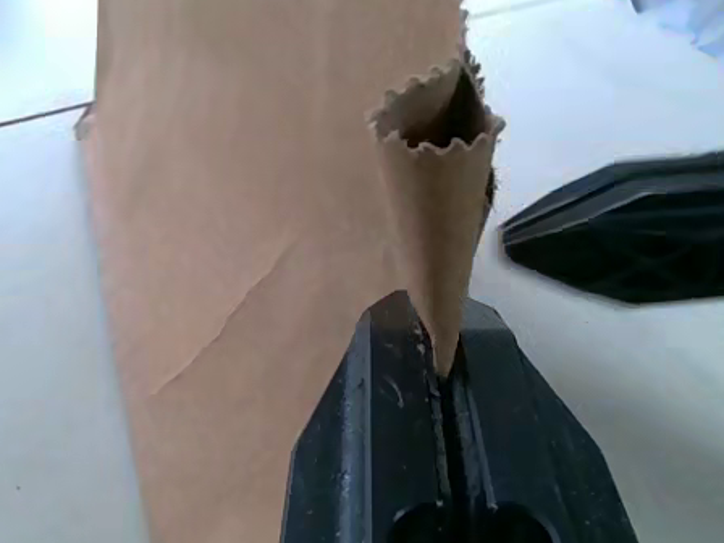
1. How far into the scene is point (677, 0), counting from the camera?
Close to 80.8 centimeters.
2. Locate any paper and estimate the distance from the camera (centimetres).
(432, 207), 6.2 centimeters
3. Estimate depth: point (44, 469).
The depth is 16.1 centimeters.
